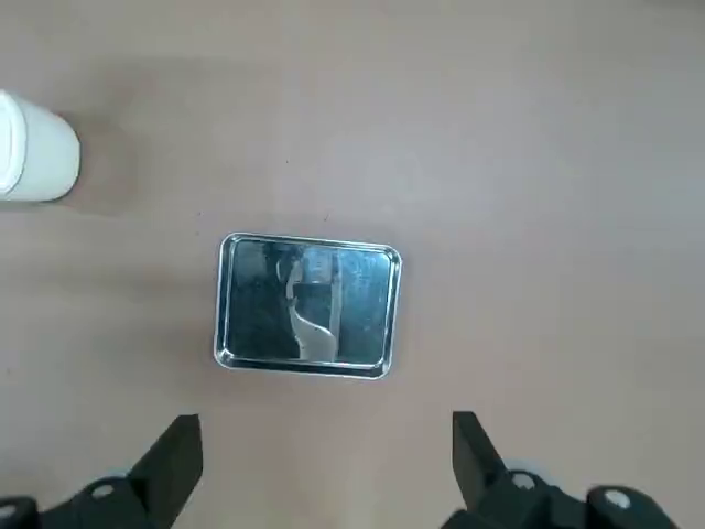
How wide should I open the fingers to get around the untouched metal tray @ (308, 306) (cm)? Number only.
26.6
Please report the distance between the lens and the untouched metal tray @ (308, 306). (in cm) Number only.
64.1
